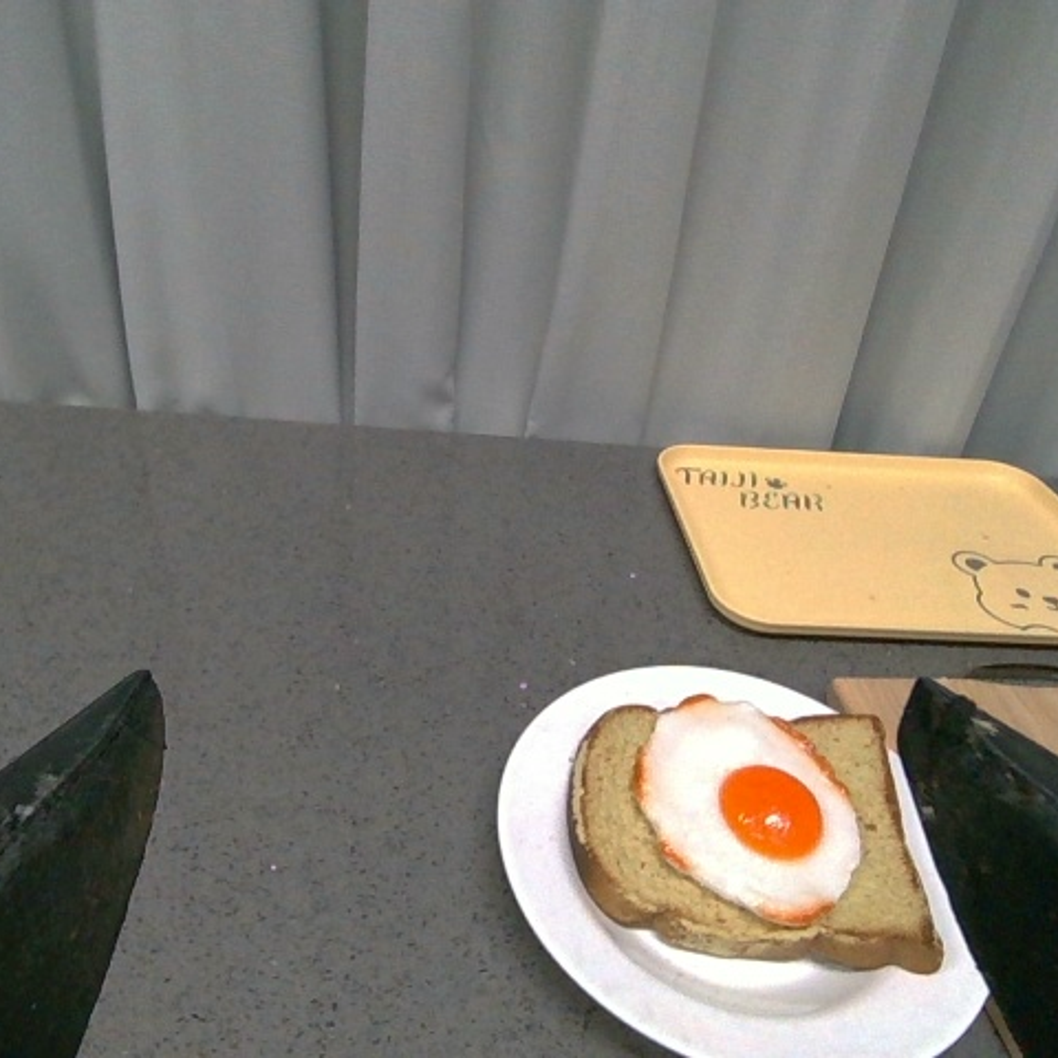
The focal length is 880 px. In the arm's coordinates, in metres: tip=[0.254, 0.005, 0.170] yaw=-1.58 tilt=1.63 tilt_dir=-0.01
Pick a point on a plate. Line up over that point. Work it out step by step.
Plate: pixel (569, 904)
Going straight down, the gripper lands: below the image
Offset right in the image ≈ 0.046 m
Offset up in the image ≈ 0.164 m
Image right, in the arm's axes = (cos(yaw), sin(yaw)) = (cos(-1.58), sin(-1.58)) = (-0.009, -1.000)
Image up, in the arm's axes = (-sin(yaw), cos(yaw)) = (1.000, -0.009)
Move = offset right · image right + offset up · image up = 0.046 · (-0.009, -1.000) + 0.164 · (1.000, -0.009) = (0.164, -0.047) m
Goal = tip + move = (0.254, 0.005) + (0.164, -0.047) = (0.418, -0.042) m
Length of the move = √(0.164² + (-0.047)²) = 0.171 m
Lined up already (within 0.02 m)? 0.171 ≥ 0.02, so no
